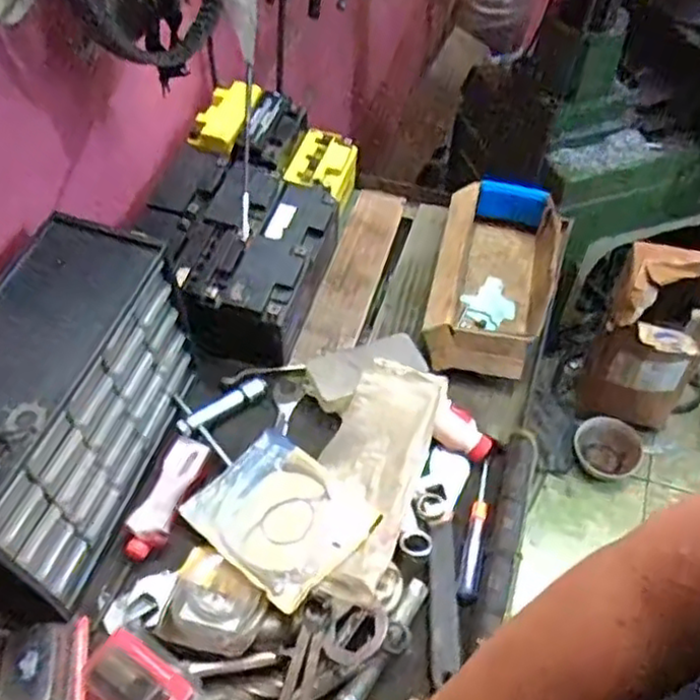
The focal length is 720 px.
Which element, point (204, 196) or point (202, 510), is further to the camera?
point (204, 196)

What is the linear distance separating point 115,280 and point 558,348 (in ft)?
4.14

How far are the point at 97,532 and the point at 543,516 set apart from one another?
108.4 centimetres

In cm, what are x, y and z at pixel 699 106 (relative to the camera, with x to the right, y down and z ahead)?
(63.7, -44.4, 132.4)

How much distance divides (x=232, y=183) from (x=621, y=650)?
67.5 cm

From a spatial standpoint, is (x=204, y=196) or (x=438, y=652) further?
(x=204, y=196)

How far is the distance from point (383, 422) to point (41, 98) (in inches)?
17.47

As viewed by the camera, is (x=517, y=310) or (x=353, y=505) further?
(x=517, y=310)

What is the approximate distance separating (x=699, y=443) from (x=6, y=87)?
1.49 m

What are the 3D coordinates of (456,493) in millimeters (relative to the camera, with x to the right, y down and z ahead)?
(109, 147, 739)

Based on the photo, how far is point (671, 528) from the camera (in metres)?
0.35

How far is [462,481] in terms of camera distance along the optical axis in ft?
2.46

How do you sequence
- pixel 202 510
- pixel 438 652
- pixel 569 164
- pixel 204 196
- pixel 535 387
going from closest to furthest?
pixel 438 652, pixel 202 510, pixel 204 196, pixel 569 164, pixel 535 387

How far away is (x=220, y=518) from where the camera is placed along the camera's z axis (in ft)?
2.31

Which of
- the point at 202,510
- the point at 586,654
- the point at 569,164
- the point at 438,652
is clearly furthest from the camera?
the point at 569,164

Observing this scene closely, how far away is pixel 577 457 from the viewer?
154.4cm

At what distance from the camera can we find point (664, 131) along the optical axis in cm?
136.7

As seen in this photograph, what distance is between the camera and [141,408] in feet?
2.32

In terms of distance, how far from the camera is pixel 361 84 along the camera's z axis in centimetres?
166.2

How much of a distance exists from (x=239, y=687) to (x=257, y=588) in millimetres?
83

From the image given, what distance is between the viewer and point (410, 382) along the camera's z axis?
727 mm

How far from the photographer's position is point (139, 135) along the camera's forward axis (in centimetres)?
83.6

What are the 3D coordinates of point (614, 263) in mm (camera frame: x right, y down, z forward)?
(593, -194, 1628)
